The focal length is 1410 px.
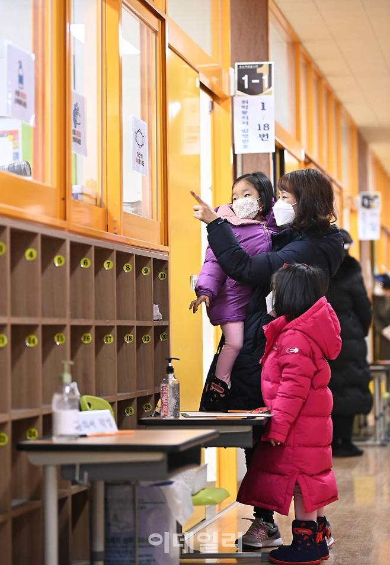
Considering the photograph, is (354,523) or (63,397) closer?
(63,397)

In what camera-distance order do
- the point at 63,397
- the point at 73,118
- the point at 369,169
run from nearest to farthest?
the point at 63,397 → the point at 73,118 → the point at 369,169

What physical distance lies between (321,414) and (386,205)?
20.1 m

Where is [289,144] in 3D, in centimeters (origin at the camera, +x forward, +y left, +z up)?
(1198, -80, 117)

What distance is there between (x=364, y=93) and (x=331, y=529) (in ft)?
33.0

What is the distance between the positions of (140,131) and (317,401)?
144 cm

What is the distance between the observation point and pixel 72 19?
205 inches

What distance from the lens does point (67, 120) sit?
4.85m

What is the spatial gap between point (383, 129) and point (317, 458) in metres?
14.2

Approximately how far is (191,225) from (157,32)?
161cm

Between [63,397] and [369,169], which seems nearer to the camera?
[63,397]

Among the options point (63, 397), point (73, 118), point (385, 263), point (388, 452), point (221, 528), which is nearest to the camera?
point (63, 397)

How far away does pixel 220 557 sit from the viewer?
19.7 ft

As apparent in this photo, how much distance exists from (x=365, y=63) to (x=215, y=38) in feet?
18.6

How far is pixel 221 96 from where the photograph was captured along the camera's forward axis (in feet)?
29.4

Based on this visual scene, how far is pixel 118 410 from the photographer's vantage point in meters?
5.54

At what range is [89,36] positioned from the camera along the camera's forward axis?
5546 mm

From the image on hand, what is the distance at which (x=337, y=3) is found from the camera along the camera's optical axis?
11725 millimetres

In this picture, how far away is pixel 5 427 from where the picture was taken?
4.15 m

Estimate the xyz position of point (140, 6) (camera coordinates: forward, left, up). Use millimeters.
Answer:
(6256, 240, 1221)

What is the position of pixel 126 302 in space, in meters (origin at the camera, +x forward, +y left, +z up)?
(5.70, 0.28, -0.08)

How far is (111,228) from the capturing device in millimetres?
5673

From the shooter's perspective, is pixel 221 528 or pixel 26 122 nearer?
pixel 26 122
